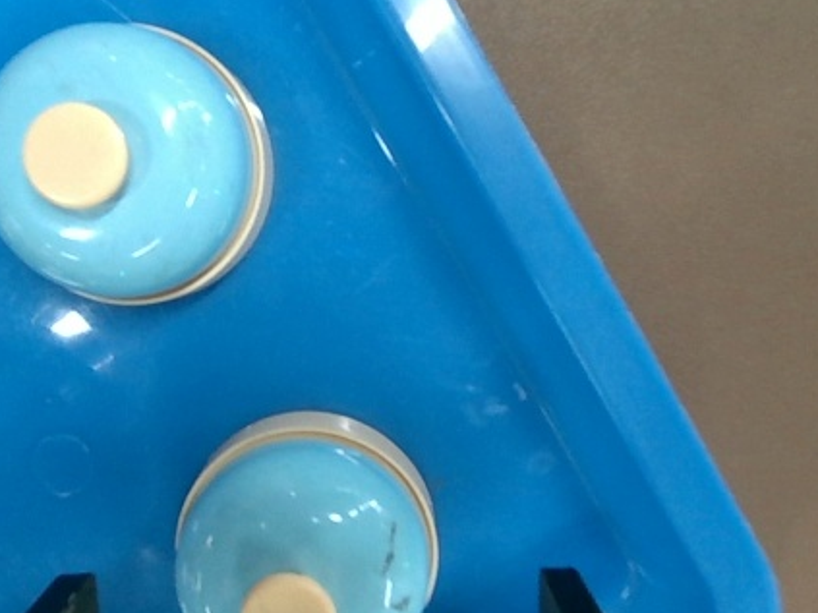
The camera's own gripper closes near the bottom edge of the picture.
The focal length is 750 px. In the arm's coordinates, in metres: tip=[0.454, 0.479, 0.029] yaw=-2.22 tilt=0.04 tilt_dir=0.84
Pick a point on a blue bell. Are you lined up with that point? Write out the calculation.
Blue bell: at (302, 554)
Going straight down, the gripper lands at: (318, 584)
Gap right in the image ≈ -0.002 m
Gap up in the image ≈ 0.010 m
Image right, in the arm's axes = (cos(yaw), sin(yaw)) = (cos(-2.22), sin(-2.22)) = (-0.605, -0.797)
Image up, in the arm's axes = (-sin(yaw), cos(yaw)) = (0.797, -0.605)
Move = gap right × image right + gap up × image up = -0.002 × (-0.605, -0.797) + 0.010 × (0.797, -0.605) = (0.009, -0.004) m
New position = tip + move = (0.454, 0.479) + (0.009, -0.004) = (0.463, 0.475) m
Length of the move = √(0.009² + (-0.004)²) = 0.010 m
Lined up (within 0.02 m)? 0.010 < 0.02, so yes
